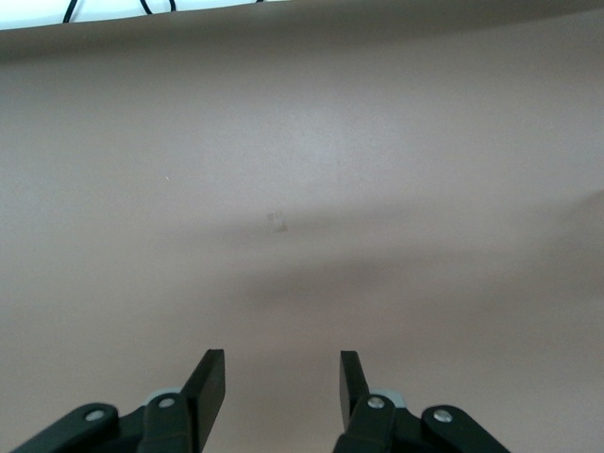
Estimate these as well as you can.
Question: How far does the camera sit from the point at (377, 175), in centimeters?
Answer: 49.3 cm.

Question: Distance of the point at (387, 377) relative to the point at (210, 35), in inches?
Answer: 20.9 in.

